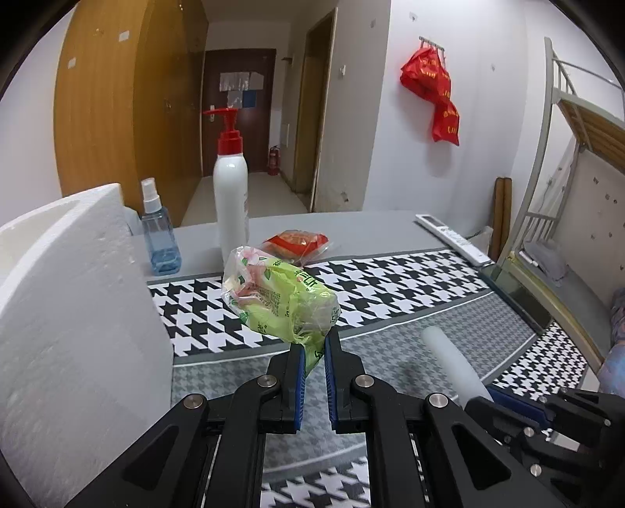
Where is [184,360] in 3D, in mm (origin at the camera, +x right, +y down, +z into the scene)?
(-123, 83, 192)

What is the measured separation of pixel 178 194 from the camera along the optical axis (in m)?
1.90

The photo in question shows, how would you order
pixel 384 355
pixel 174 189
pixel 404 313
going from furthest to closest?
pixel 174 189 > pixel 404 313 > pixel 384 355

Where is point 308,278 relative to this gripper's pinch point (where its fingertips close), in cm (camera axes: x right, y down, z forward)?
(-0.2, -3.2, -1.2)

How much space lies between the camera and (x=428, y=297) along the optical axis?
0.30 m

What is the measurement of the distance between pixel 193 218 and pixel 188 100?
55.34 inches

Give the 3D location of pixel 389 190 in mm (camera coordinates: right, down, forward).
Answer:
(455, -491, 1353)

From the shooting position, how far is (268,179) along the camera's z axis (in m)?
3.25

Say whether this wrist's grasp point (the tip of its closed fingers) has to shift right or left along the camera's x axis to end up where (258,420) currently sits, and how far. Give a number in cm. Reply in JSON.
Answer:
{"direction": "left", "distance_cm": 1.7}

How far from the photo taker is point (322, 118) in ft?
5.70

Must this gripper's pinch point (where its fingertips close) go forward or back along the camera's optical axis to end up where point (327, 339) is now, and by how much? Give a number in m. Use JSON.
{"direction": "back", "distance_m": 0.022}

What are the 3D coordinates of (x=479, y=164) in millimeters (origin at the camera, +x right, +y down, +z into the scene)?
(1299, -843, 1423)

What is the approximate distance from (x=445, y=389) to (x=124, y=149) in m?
1.48

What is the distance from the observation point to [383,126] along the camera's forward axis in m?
1.09

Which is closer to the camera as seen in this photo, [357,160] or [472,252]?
[472,252]

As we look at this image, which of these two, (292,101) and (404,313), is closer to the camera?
(404,313)

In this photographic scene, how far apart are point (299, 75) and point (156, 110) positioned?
1.83 metres

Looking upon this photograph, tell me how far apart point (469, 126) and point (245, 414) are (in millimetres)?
1915

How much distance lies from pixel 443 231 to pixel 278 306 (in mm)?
438

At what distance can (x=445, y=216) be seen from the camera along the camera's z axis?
63.89 inches

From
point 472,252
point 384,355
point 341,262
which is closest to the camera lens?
point 384,355

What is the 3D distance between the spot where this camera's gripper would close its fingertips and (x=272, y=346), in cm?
10.5

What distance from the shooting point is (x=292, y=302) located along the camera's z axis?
4.37 inches

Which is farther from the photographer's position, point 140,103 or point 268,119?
point 268,119

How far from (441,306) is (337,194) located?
5.047 feet

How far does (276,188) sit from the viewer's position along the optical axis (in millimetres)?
2921

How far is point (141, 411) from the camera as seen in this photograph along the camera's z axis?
0.10 metres
